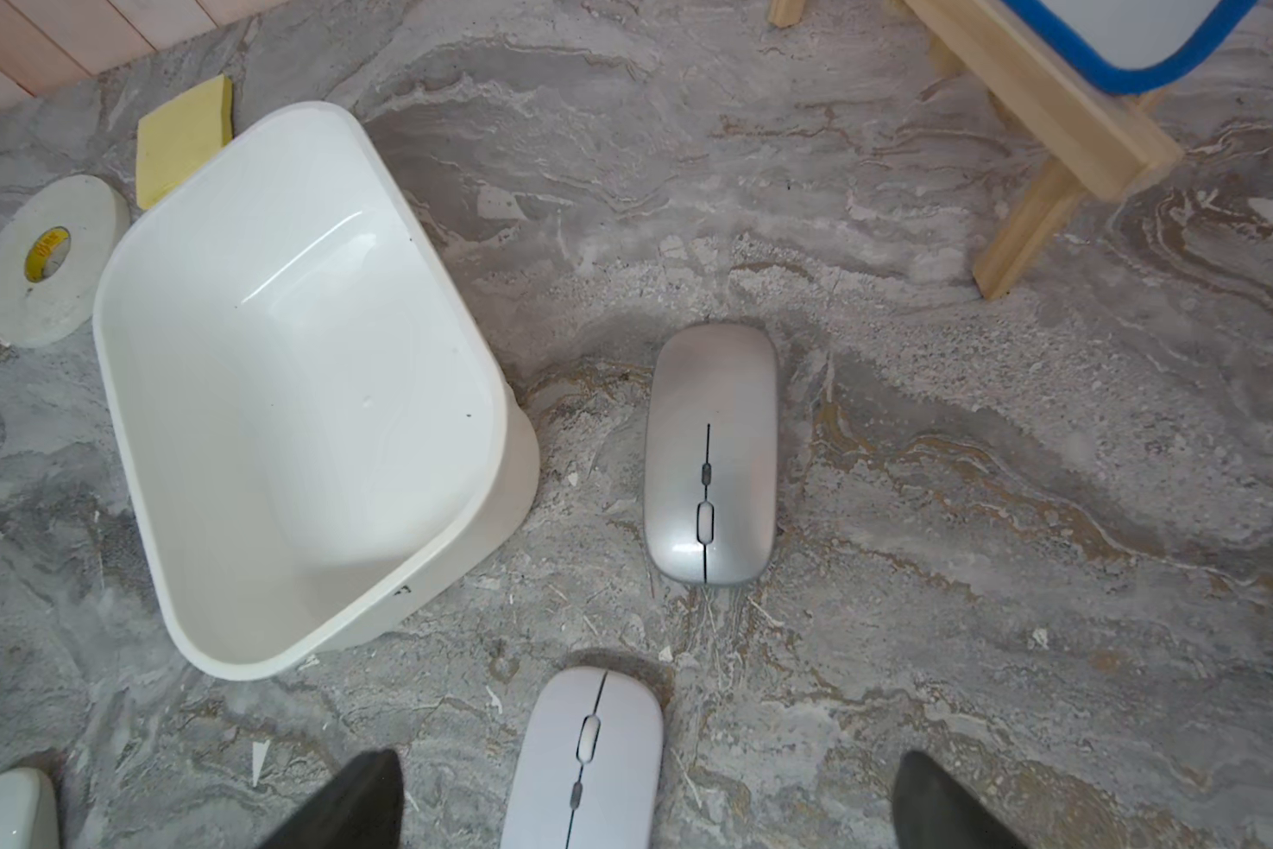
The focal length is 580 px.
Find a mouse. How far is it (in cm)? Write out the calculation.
Location: (589, 754)
Edge pixels: (506, 815), (650, 835)
Apparent span = √((650 - 506)² + (835 - 815)²) = 145 px
Actual span ≈ 5.8 cm
Distance = focal length × actual span / apparent span = 580 × 5.8 / 145 = 23.2 cm
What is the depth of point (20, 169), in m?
0.47
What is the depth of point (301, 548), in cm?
30.5
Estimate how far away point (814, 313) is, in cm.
27.4
